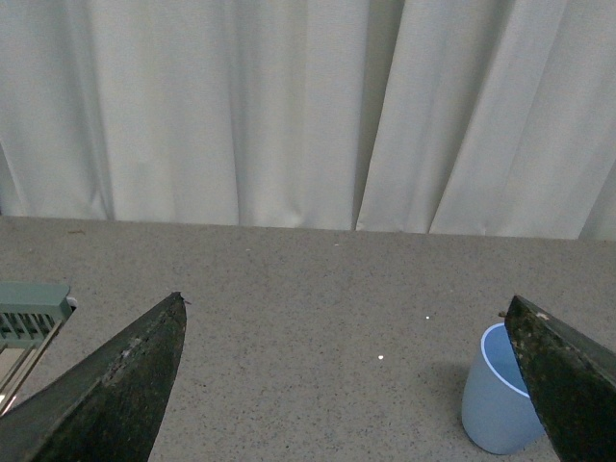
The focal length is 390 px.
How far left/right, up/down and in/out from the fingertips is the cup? 15 centimetres to the right, 24 centimetres down, 12 centimetres forward
